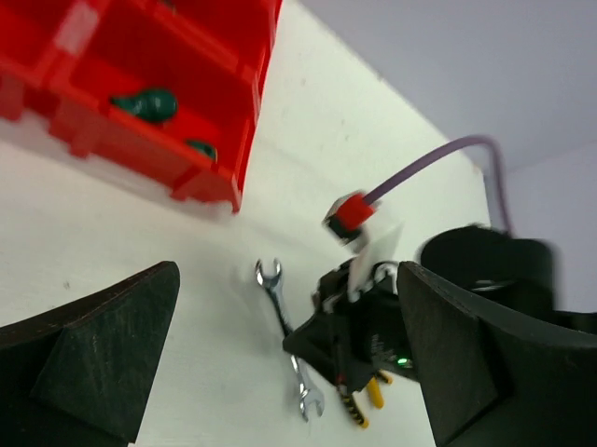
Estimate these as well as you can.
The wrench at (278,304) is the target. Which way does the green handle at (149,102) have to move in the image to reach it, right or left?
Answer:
Right.
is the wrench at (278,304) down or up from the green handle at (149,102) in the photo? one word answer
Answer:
Down.
